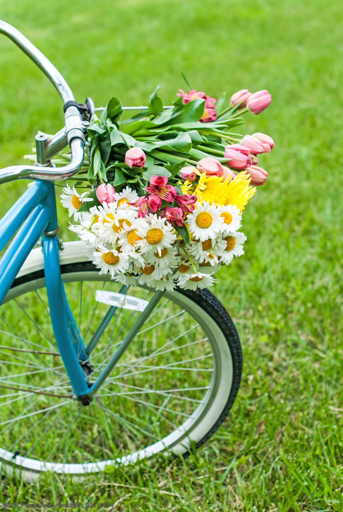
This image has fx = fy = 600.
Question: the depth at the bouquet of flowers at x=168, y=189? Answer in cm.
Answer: 149.2

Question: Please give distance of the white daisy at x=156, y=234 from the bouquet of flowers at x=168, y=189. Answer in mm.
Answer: 118

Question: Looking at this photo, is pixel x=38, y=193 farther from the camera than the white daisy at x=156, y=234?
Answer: yep

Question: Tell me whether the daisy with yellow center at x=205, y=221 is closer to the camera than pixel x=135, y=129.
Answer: yep

